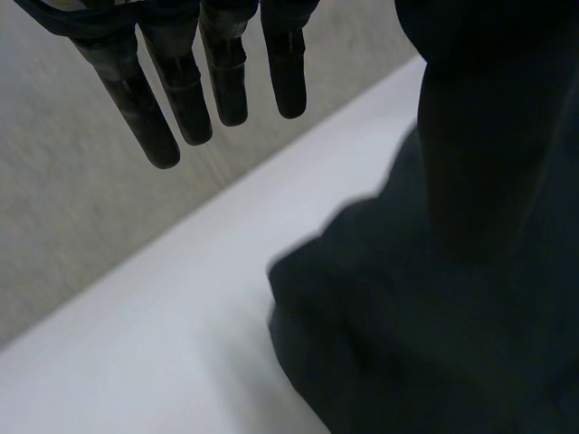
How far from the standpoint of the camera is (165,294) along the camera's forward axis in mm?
434

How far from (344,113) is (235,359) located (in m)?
0.596

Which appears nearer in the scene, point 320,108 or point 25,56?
point 25,56

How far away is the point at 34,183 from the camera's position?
0.543m

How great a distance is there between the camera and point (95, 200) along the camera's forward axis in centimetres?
58.8

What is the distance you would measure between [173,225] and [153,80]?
25.5 centimetres

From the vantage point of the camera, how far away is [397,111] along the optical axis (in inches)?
23.02

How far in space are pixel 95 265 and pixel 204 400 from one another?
0.443m

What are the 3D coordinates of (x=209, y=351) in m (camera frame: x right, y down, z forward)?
(-0.069, 0.113, 0.303)

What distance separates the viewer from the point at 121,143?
0.593m

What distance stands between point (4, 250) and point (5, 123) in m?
0.192

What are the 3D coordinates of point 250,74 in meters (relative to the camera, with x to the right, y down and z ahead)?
(-0.077, -0.280, 0.681)

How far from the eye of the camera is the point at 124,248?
2.048 feet

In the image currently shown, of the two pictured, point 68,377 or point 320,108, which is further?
point 320,108

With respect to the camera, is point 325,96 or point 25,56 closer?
point 25,56

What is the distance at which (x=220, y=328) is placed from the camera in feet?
1.058

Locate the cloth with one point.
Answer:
(425, 344)

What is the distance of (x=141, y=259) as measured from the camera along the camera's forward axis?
58.9cm
